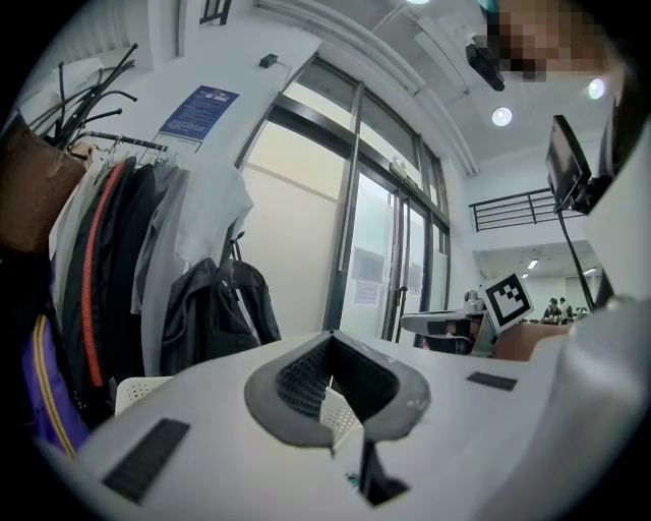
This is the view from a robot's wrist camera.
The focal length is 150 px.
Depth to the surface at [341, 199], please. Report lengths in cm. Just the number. 138.0
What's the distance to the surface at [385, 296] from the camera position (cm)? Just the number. 158.8
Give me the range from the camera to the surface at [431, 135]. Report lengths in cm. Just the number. 249.1
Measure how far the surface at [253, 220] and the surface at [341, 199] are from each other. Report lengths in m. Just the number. 0.796
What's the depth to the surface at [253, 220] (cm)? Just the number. 100.1
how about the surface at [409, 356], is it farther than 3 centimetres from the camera yes
